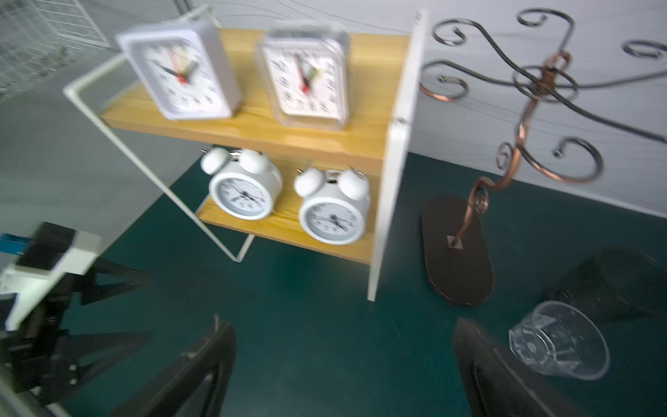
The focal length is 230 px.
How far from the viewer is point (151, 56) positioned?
17.0 cm

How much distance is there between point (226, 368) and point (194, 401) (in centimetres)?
1.7

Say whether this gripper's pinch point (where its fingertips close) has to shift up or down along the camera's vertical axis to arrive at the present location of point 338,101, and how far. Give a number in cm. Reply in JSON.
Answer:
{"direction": "up", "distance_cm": 12.3}

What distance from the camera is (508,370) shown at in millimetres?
62

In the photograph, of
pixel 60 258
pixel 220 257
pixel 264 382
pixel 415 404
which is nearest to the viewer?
pixel 60 258

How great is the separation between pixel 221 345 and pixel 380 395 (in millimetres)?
373

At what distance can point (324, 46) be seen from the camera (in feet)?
0.487

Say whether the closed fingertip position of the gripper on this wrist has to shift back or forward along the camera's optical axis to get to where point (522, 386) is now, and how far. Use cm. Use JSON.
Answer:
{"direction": "back", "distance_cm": 3.9}

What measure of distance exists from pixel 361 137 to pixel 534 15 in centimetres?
41.3

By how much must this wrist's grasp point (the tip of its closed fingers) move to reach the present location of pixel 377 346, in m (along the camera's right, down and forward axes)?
(0.064, 0.172, 0.303)

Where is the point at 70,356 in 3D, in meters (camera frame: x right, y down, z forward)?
(-0.270, 0.143, 0.237)

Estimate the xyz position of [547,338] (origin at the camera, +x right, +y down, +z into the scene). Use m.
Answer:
(0.311, 0.184, 0.344)

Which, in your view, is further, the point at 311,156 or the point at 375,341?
the point at 375,341

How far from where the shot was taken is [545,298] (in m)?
0.416

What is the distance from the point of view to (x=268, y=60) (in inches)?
6.42

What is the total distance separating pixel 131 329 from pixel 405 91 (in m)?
0.585

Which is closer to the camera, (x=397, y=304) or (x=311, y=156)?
(x=311, y=156)

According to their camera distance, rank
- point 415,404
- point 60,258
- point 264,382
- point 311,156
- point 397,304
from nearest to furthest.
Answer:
1. point 311,156
2. point 60,258
3. point 415,404
4. point 264,382
5. point 397,304

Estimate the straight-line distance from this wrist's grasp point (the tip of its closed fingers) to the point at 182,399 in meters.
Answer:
0.056

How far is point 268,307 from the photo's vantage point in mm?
445

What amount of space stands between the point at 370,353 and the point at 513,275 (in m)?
0.306

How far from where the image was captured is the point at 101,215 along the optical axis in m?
0.543

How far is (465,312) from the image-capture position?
0.418 m

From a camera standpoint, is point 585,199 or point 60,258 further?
point 585,199

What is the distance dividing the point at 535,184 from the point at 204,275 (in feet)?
2.576

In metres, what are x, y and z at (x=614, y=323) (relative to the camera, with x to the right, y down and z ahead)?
(0.464, 0.185, 0.390)

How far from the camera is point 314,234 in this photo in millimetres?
300
